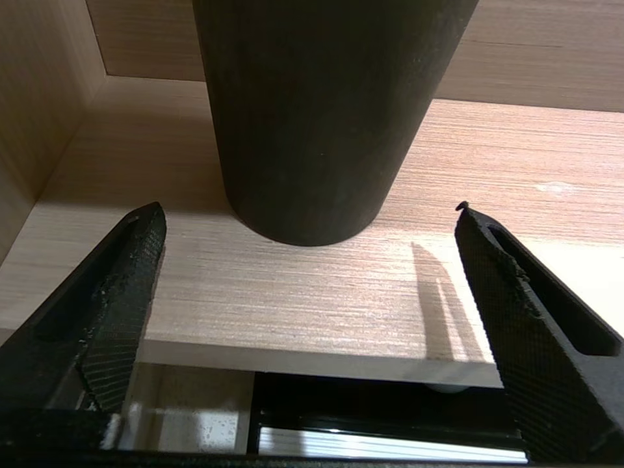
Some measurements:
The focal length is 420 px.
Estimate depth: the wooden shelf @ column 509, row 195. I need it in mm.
188 mm.

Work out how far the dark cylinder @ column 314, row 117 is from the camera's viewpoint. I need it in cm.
10.4 cm.

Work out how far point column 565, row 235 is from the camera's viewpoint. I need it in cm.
17.5 cm.

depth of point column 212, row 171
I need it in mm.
174 mm.

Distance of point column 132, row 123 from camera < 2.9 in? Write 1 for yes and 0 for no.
0

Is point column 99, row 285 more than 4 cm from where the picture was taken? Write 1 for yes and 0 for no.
1

